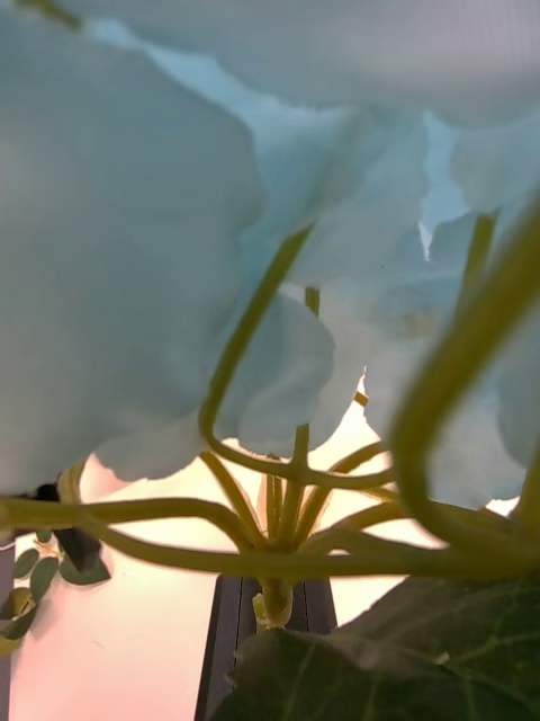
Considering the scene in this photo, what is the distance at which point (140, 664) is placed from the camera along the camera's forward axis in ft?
1.48

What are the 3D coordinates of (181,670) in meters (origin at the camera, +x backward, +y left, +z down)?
(-0.434, 0.082, 0.306)

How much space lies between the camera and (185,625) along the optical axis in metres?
0.46

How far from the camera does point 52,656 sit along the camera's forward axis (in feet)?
1.61

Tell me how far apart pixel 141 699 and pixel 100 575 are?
0.15m

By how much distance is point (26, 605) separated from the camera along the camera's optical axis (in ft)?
1.73

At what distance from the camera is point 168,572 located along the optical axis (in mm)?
507

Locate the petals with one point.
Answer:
(169,249)

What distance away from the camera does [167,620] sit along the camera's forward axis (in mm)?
472

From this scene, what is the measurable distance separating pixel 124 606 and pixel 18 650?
138 mm

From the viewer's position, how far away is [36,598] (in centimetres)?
53.2

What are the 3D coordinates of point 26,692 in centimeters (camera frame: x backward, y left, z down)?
(-47.3, 25.7, 35.6)

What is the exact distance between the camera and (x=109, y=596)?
51.3 cm
